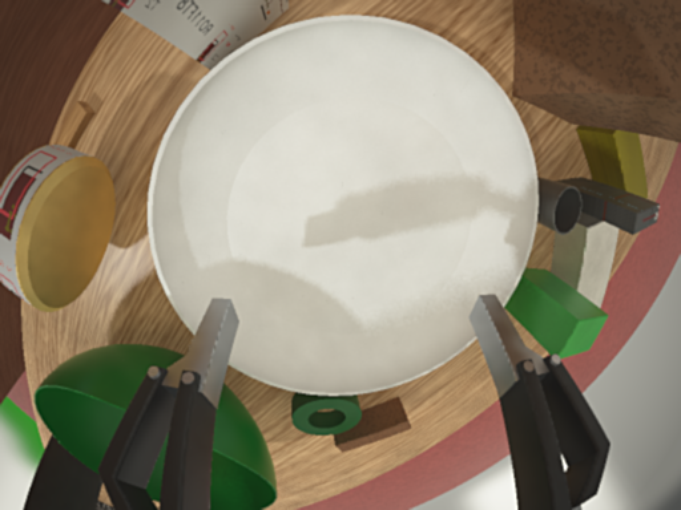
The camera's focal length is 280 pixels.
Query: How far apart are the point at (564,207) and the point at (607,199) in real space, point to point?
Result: 4 centimetres
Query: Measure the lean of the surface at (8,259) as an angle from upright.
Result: 86 deg
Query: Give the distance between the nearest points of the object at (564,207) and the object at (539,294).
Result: 4 centimetres
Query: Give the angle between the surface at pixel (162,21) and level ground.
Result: 90 deg
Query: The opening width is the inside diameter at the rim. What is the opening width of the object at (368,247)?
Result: 22 centimetres
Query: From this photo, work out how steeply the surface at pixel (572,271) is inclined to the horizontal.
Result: 90 deg
